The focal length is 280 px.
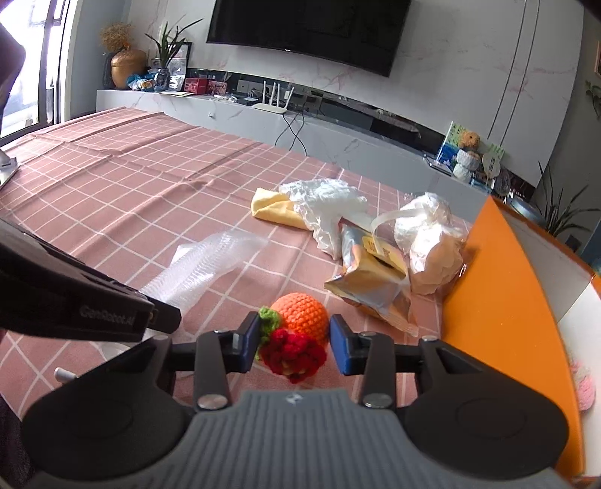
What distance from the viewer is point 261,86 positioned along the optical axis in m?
1.602

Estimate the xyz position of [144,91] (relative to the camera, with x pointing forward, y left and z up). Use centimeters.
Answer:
(157.6, 110.0, 116.0)

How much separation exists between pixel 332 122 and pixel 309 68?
15.20 inches

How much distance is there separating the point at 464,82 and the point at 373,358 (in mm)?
1786

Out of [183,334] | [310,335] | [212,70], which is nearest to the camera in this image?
[310,335]

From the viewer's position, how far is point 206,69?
64.71 inches

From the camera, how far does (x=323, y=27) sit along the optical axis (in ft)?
3.983

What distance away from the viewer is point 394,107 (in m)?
1.438

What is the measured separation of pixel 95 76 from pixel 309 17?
1905 mm

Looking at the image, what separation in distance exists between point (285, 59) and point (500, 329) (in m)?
1.850

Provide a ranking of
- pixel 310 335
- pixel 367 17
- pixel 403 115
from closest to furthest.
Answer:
pixel 310 335
pixel 367 17
pixel 403 115

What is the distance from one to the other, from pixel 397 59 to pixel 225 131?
1125 millimetres

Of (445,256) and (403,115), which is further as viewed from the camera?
(403,115)

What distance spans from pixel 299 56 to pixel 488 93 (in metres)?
1.176

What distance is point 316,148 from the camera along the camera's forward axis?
4.841 feet

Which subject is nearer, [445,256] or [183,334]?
[183,334]

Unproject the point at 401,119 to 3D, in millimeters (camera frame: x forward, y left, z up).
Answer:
(1475, -630, 801)

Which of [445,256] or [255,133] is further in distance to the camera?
[255,133]

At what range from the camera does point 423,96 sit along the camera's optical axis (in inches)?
52.73

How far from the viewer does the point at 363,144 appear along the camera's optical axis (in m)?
1.385

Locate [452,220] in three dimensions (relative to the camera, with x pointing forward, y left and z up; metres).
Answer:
(0.295, -0.183, 0.038)

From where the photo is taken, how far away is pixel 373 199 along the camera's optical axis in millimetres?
451

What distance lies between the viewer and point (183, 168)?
38.7 centimetres
